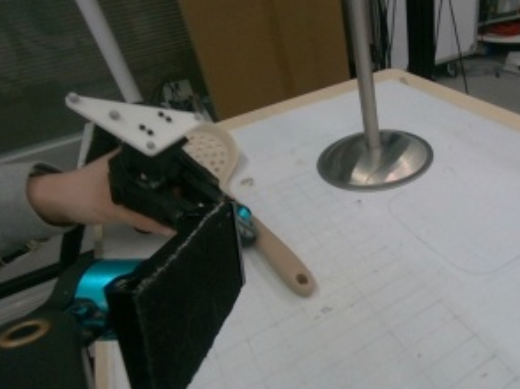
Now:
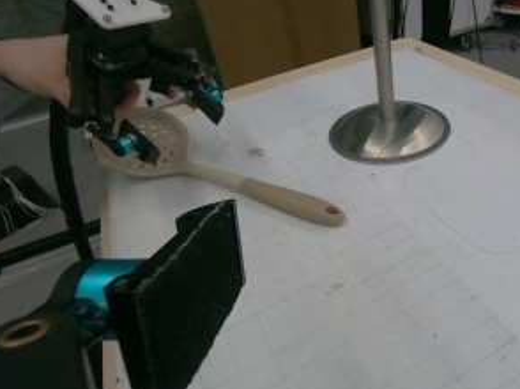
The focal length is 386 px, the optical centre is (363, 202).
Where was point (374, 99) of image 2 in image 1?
[360, 128]
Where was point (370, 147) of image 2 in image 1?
[357, 175]
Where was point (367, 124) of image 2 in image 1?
[354, 153]
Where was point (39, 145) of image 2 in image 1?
hidden
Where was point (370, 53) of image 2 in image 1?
[355, 84]
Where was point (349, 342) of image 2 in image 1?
[337, 364]
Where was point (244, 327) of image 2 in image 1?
[235, 353]
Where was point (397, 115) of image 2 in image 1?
[382, 144]
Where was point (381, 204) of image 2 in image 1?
[367, 229]
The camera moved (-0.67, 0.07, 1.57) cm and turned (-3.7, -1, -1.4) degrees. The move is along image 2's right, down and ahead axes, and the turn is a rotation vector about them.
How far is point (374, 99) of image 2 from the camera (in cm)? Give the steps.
Same point in image 1: (360, 128)
Lens distortion: small
Without the rotation = (360, 128) rotated by (3.7, 1, 1.4) degrees = (369, 102)
Parallax in x = 369 - 374 = -5 px, too small to triangulate
Estimated depth ≈ 54.3 cm
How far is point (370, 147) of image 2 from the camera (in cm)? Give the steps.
Same point in image 1: (357, 175)
Lens distortion: small
Without the rotation = (357, 175) rotated by (3.7, 1, 1.4) degrees = (365, 150)
Parallax in x = 365 - 370 = -5 px, too small to triangulate
Estimated depth ≈ 43.6 cm
